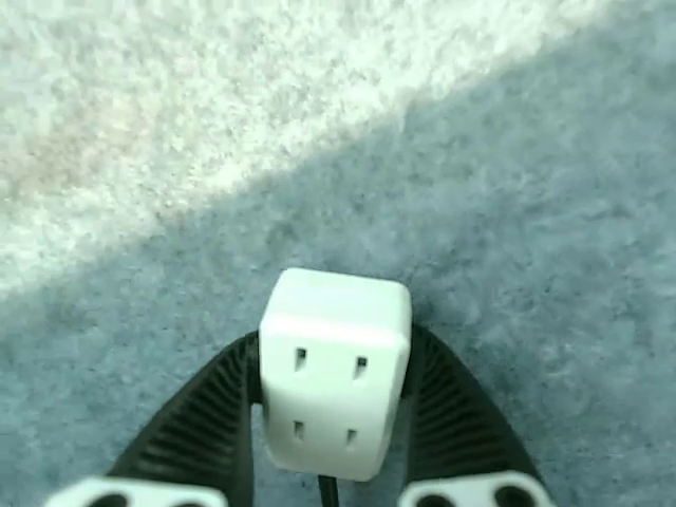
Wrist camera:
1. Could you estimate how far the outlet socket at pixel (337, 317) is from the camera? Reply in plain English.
About 99 millimetres.
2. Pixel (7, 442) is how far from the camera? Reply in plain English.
159 millimetres or so.
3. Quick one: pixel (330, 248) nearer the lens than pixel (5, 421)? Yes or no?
Yes
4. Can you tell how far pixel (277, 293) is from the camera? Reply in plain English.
104 millimetres.
